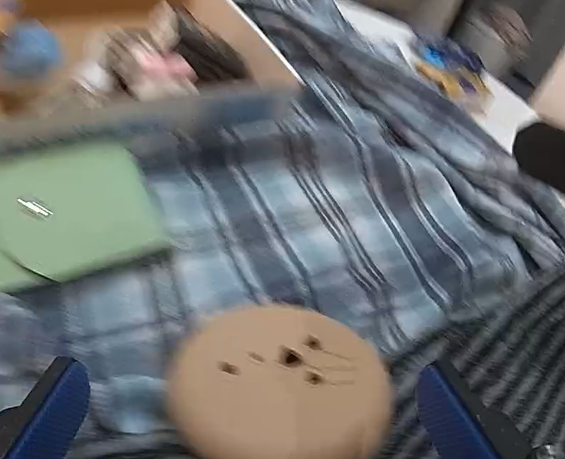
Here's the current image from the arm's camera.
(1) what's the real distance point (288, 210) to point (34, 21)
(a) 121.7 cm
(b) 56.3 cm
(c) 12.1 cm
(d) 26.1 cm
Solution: (d)
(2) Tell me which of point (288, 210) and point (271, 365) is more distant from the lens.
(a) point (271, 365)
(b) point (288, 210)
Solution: (b)
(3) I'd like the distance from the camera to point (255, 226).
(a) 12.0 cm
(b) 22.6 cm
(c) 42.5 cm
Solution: (b)
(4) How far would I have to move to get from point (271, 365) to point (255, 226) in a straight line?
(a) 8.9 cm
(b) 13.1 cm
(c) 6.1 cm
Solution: (a)
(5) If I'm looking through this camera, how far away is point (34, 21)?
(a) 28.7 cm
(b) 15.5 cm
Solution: (a)
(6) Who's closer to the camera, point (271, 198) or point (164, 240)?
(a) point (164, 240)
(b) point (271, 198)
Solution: (a)
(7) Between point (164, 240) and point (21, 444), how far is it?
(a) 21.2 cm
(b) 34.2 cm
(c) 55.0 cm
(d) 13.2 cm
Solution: (d)
